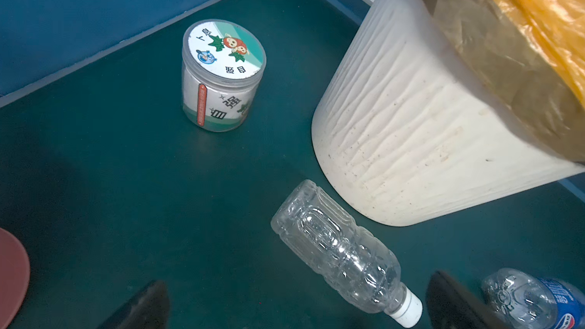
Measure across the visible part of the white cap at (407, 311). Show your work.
True span ≈ 2.8 cm
Edge pixels: (399, 323), (417, 297)
Span in pixels = √((417 - 399)² + (323 - 297)²) = 32 px
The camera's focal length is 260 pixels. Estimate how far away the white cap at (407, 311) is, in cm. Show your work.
Depth = focal length × true span / span in pixels = 260 × 2.8 / 32 = 22.8 cm
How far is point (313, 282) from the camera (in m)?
0.26
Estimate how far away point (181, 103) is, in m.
0.31
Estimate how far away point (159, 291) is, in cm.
9.0
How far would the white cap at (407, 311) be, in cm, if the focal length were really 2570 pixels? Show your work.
Depth = focal length × true span / span in pixels = 2570 × 2.8 / 32 = 224.9 cm
